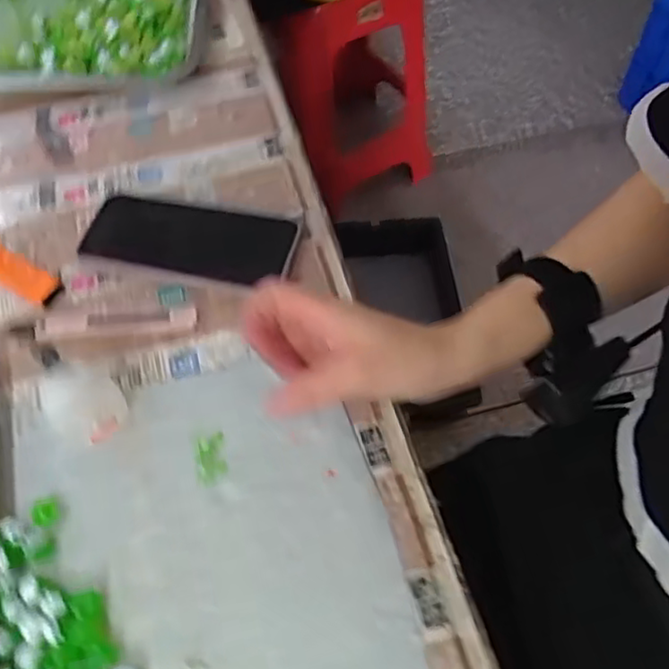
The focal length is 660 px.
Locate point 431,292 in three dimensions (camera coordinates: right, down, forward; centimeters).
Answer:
(20.4, -8.7, 138.7)

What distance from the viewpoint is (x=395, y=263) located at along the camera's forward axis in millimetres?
1401

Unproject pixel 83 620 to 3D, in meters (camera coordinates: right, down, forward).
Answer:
(-0.136, 0.155, 0.358)

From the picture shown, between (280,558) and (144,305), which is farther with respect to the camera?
(144,305)

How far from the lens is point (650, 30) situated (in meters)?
1.769

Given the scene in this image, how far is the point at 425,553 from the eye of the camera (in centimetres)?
37.8

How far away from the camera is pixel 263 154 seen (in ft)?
1.861

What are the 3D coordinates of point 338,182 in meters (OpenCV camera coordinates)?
(0.009, -0.357, 1.556)

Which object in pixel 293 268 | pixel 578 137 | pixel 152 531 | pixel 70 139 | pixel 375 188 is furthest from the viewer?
pixel 578 137

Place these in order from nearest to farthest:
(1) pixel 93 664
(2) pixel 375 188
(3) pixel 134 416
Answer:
1. (1) pixel 93 664
2. (3) pixel 134 416
3. (2) pixel 375 188

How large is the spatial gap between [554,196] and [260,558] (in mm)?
1658

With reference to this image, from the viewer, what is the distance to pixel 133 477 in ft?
1.354

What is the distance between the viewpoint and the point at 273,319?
36.6 centimetres

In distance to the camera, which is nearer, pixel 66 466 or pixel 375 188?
pixel 66 466

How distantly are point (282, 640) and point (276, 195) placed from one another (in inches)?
13.09

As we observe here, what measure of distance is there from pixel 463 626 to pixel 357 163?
131.5 cm

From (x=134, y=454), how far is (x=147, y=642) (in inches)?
4.49

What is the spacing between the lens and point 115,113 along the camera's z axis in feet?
1.984

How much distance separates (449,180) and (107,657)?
155.3cm

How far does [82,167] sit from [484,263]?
4.240 feet

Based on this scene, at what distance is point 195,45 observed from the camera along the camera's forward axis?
65.9 centimetres

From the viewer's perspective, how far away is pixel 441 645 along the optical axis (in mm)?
349

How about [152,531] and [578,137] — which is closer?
[152,531]
